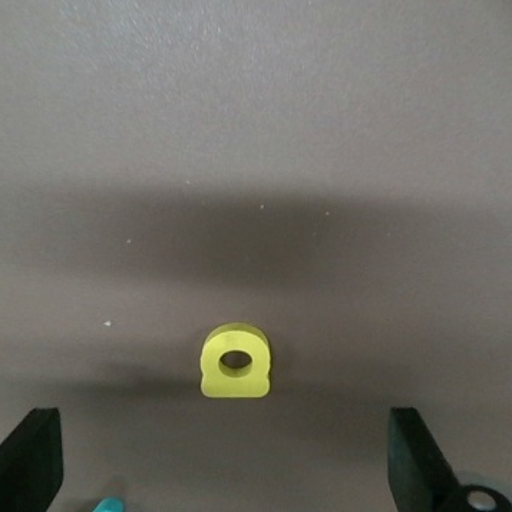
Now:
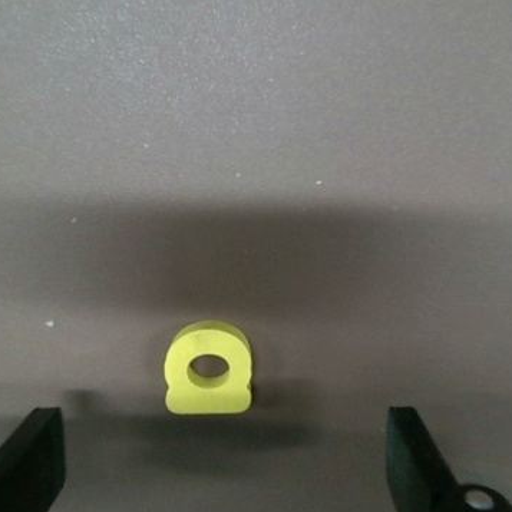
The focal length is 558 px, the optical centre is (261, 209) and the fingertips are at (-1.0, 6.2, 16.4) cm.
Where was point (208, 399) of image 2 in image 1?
[235, 386]
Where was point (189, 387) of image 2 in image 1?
[219, 376]
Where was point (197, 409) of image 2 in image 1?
[225, 393]
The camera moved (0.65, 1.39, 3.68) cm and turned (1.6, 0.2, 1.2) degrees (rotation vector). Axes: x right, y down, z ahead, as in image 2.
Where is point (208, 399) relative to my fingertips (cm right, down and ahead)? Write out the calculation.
Same point in image 1: (235, 386)
Lens distortion: small
With the camera's turn undone = (235, 386) rotated by (-1.6, -0.2, -1.2) degrees = (237, 404)
Disparity in x = 237 - 208 = 29 px
Pixels from centre = 237 - 261 = -24 px
Depth = (focal length × move right - pixels from centre × move ahead) / disparity = (558 × 0.65 - (-24) × 3.68) / 29 = (362.7 - (-88.32)) / 29 = 451.02 / 29 = 15.6 cm
Right of the camera = (x - centre x) × depth / focal length = (208 - 261) × 15.6 / 558 = -1.5 cm
Down from the camera = (y - centre y) × depth / focal length = (399 - 209) × 15.6 / 558 = 5.3 cm
Offset = (right, down, depth) - fingertips = (-1.5, 5.3, 15.6) - (-1.0, 6.2, 16.4) = (-0.5, -0.9, -0.8) cm
Would the fingertips close on that exact spot? yes
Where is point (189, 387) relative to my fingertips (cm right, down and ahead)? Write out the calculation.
Same point in image 1: (219, 376)
Lens distortion: small
With the camera's turn undone = (219, 376) rotated by (-1.6, -0.2, -1.2) degrees = (220, 394)
Disparity in x = 220 - 189 = 31 px
Pixels from centre = 220 - 261 = -41 px
Depth = (focal length × move right - pixels from centre × move ahead) / disparity = (558 × 0.65 - (-41) × 3.68) / 31 = (362.7 - (-150.88)) / 31 = 513.58 / 31 = 16.6 cm
Right of the camera = (x - centre x) × depth / focal length = (189 - 261) × 16.6 / 558 = -2.1 cm
Down from the camera = (y - centre y) × depth / focal length = (387 - 209) × 16.6 / 558 = 5.3 cm
Offset = (right, down, depth) - fingertips = (-2.1, 5.3, 16.6) - (-1.0, 6.2, 16.4) = (-1.1, -0.9, 0.2) cm
Would the fingertips close on that exact spot? yes
